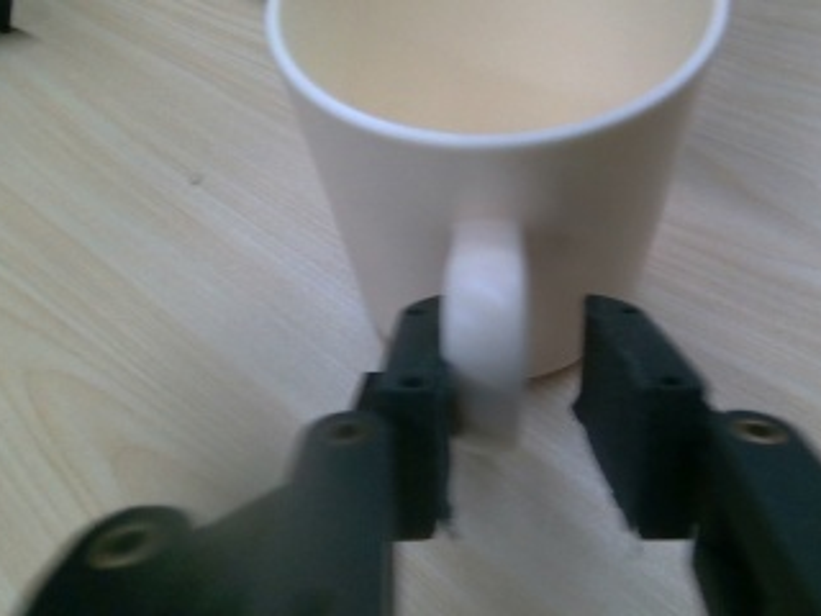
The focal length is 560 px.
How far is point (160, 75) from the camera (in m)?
0.237
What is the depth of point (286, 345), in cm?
16.8
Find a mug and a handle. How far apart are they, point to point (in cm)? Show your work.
Mug: pixel (475, 147), depth ≈ 7.7 cm
Handle: pixel (486, 293), depth ≈ 7.7 cm
Gap in the image plane ≈ 2.0 cm
Depth gap = 7.7 - 7.7 = 0.0 cm
Total distance = √(gap in the image plane² + depth gap²) = √(2.0² + 0.0²) = 2.0 cm
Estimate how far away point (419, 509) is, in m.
0.079
